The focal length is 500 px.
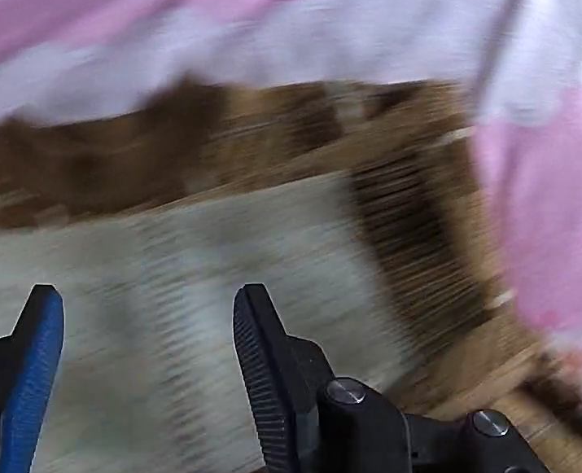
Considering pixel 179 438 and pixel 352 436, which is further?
pixel 179 438

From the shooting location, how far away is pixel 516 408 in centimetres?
20.1

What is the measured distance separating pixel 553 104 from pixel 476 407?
0.209 meters

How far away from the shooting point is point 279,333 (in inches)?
3.97

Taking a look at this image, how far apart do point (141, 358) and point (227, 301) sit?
0.136 ft

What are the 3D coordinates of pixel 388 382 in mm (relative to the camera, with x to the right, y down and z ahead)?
(41, 57, 190)

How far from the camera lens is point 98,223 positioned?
209mm

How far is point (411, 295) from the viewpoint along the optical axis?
21.0 cm

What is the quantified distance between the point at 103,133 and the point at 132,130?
0.015 meters

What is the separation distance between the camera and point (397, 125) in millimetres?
236

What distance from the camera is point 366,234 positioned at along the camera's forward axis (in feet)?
0.721

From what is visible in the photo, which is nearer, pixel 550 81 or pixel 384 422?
pixel 384 422

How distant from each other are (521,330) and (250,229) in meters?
0.138

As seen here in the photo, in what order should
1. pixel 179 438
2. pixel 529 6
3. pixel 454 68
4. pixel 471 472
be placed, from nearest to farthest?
pixel 471 472 → pixel 179 438 → pixel 454 68 → pixel 529 6

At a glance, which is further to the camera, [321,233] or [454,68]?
[454,68]

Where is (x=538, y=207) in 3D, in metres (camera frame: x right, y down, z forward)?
(0.148, -0.012, 0.270)

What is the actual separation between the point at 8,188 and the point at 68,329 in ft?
0.288

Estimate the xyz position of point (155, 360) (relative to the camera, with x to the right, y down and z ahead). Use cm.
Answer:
(-5.0, 4.9, 18.6)

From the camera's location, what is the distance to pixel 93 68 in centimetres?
24.9

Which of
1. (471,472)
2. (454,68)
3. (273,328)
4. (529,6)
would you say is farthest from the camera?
(529,6)

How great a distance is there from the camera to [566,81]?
307mm

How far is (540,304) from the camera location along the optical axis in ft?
0.803
